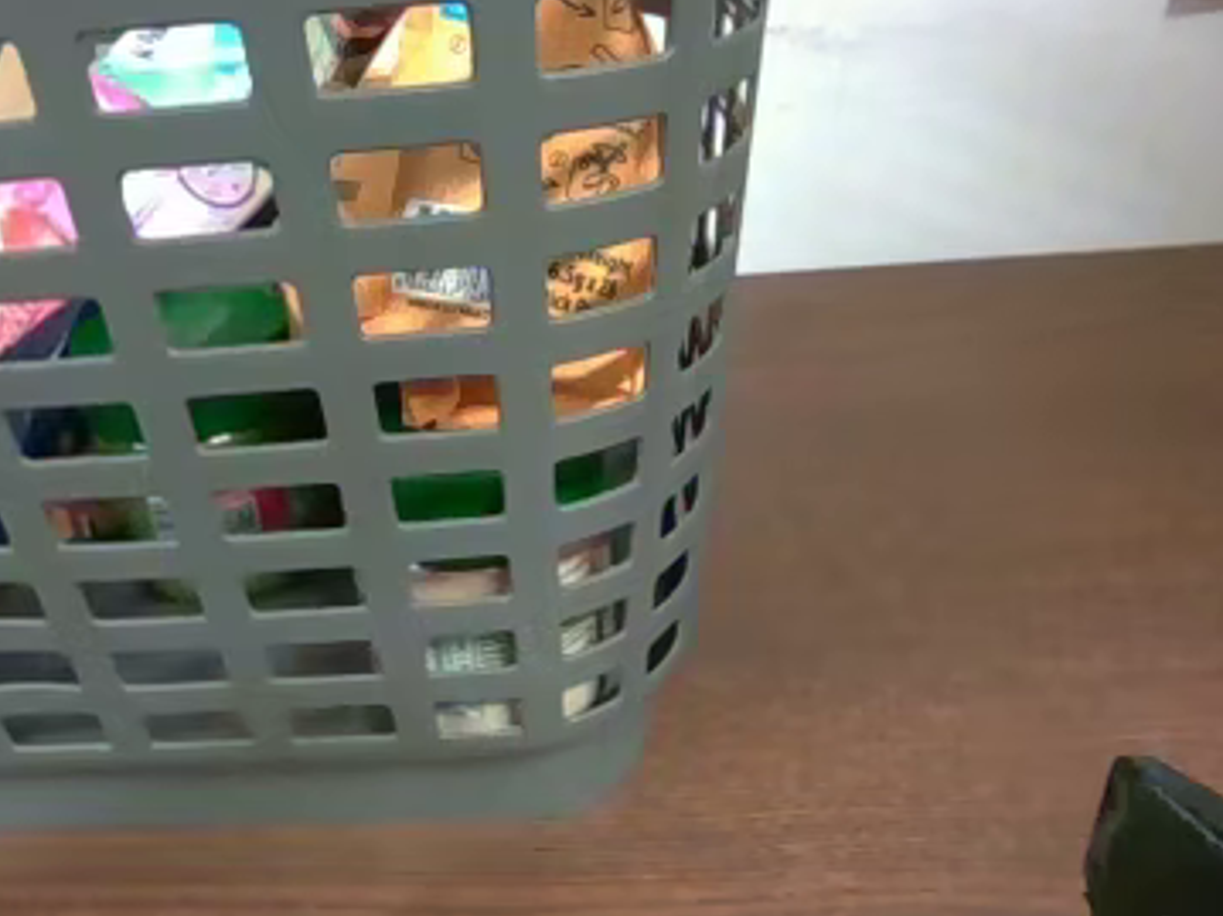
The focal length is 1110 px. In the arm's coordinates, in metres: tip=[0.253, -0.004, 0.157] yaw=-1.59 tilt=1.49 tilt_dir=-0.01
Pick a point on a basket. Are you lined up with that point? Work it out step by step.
Basket: pixel (161, 512)
Going straight down, the gripper lands: below the image
Error right in the image ≈ -0.083 m
Error up in the image ≈ 0.128 m
Image right, in the arm's axes = (cos(yaw), sin(yaw)) = (cos(-1.59), sin(-1.59)) = (-0.019, -1.000)
Image up, in the arm's axes = (-sin(yaw), cos(yaw)) = (1.000, -0.019)
Move = error right × image right + error up × image up = -0.083 × (-0.019, -1.000) + 0.128 × (1.000, -0.019) = (0.130, 0.081) m
New position = tip + move = (0.253, -0.004) + (0.130, 0.081) = (0.383, 0.077) m
Distance to move = √(0.130² + 0.081²) = 0.153 m
Lined up (within 0.02 m)? 0.153 ≥ 0.02, so no
